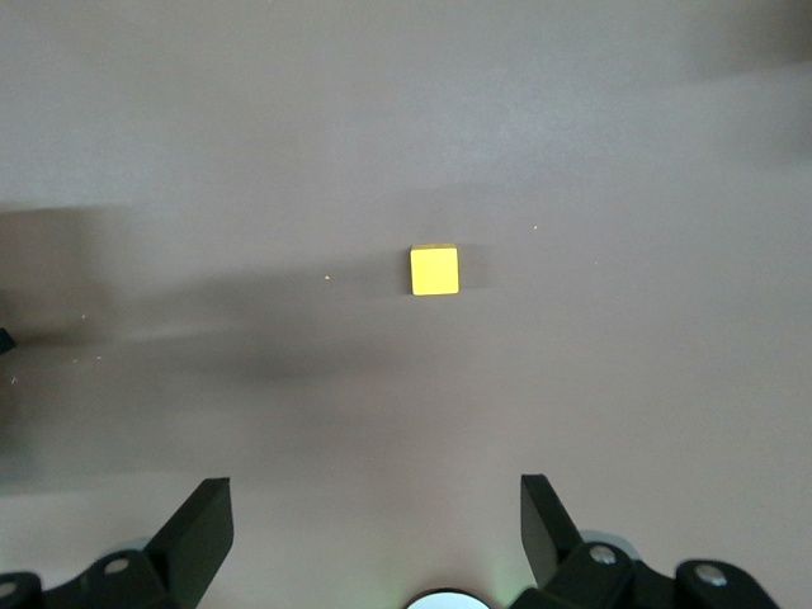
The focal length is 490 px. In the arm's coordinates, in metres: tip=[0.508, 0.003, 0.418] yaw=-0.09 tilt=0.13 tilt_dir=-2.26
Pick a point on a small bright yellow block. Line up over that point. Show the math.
Small bright yellow block: at (435, 267)
Spot straight below the gripper: (420, 285)
Gap right in the image ~ 0.016 m
Gap up in the image ~ 0.020 m
Image right, in the arm's axes = (cos(yaw), sin(yaw)) = (cos(-0.09), sin(-0.09)) = (0.996, -0.090)
Image up, in the arm's axes = (-sin(yaw), cos(yaw)) = (0.090, 0.996)
Move = gap right * image right + gap up * image up = 0.016 * (0.996, -0.090) + 0.020 * (0.090, 0.996) = (0.018, 0.018) m
New position = tip + move = (0.508, 0.003) + (0.018, 0.018) = (0.526, 0.021) m
Distance to move = sqrt(0.018**2 + 0.018**2) = 0.025 m
Lined up already (within 0.02 m)? 0.025 >= 0.02, so no
